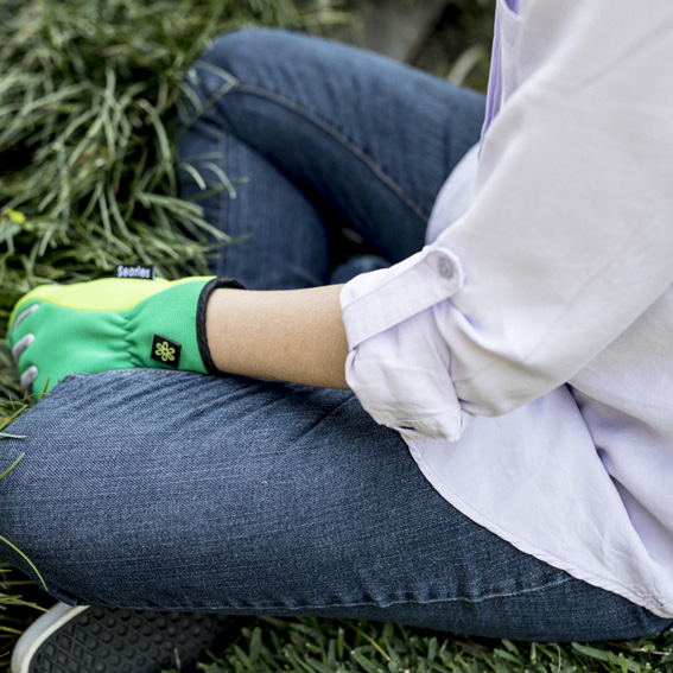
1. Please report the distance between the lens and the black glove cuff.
77.2 cm
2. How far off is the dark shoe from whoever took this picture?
83.8 cm
